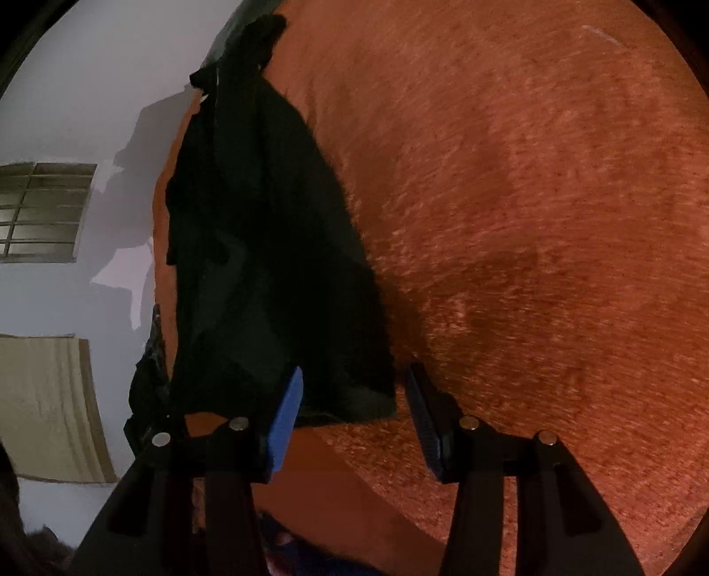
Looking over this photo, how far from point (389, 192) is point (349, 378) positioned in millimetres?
106

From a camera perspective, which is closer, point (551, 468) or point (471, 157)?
point (551, 468)

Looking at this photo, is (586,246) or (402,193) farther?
(402,193)

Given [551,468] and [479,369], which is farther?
[479,369]

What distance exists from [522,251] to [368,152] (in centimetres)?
10.7

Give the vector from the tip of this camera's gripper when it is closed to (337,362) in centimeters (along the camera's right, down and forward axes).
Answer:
(-1.1, 0.0, 3.0)

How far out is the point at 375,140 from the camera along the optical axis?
144 millimetres

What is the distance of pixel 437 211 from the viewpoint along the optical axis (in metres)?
0.119

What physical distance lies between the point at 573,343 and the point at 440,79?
14.7cm

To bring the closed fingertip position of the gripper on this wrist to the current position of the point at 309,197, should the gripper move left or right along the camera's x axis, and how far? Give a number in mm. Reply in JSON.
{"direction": "left", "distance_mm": 32}

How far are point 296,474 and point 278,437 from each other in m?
0.159

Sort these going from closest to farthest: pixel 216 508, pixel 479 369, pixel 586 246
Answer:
1. pixel 216 508
2. pixel 586 246
3. pixel 479 369

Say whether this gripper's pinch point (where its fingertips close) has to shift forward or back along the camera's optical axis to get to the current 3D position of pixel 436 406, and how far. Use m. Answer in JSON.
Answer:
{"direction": "back", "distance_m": 0.042}

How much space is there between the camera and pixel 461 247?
0.111m

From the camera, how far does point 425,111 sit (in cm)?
11.9

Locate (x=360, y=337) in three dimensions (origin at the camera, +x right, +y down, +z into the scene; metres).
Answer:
(0.003, 0.020, 0.150)

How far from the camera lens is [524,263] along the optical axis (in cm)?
9.2

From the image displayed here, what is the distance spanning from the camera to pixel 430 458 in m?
0.075

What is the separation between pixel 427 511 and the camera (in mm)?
114

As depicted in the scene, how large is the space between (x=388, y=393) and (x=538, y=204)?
0.115m

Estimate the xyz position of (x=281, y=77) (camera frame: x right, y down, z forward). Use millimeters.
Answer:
(-89, -272, 243)

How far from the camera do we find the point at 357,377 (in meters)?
0.150

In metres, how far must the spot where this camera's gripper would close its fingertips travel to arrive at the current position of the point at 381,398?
0.024

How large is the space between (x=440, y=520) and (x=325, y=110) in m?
0.288

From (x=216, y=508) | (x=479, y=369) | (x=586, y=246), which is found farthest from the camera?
(x=479, y=369)

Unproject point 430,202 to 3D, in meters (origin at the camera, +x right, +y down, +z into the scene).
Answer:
(0.036, -0.047, 0.121)

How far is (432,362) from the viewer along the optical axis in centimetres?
12.1
